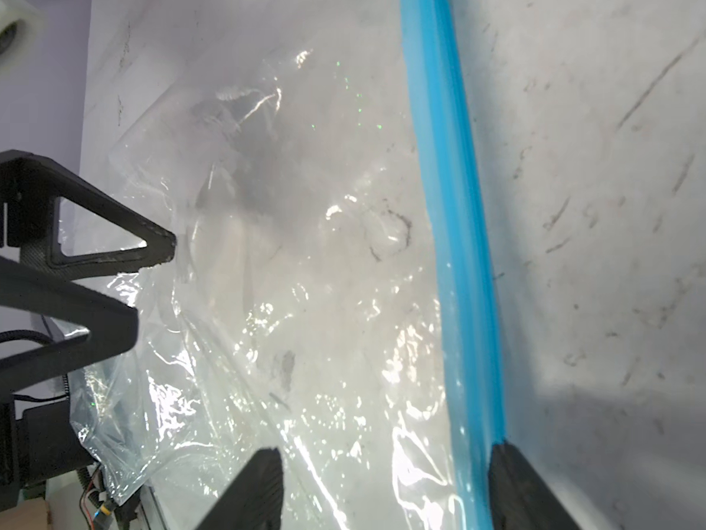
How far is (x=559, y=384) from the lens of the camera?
9.9 centimetres

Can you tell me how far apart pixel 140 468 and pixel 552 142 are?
0.372 metres

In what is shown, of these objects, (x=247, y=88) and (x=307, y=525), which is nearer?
(x=307, y=525)

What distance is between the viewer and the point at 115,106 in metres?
0.409

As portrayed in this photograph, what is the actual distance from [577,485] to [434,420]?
0.043 m

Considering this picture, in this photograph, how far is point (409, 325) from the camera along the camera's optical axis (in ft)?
0.440

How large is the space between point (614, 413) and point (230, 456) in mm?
204

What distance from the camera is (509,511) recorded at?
3.21 inches

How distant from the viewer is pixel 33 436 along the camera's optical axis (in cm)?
36.3

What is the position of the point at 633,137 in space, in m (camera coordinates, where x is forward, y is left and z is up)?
(0.082, -0.062, 0.027)

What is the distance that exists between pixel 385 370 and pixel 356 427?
28mm

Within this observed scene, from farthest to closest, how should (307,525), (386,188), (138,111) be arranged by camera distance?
(138,111), (307,525), (386,188)

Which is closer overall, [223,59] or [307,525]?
[307,525]

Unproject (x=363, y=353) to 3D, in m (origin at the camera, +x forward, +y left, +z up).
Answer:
(0.151, -0.005, -0.030)

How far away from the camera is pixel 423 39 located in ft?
0.381

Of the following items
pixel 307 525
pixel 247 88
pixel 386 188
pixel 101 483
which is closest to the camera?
pixel 386 188

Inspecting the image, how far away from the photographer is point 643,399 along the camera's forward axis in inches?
3.36

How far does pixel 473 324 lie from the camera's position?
111 millimetres

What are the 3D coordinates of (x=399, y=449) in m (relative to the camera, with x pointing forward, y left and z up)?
(0.140, -0.016, -0.059)

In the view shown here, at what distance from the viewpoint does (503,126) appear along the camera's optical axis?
0.104 m

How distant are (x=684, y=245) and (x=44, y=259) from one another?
0.897 feet

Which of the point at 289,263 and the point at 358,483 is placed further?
the point at 289,263

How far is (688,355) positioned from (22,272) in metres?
0.188
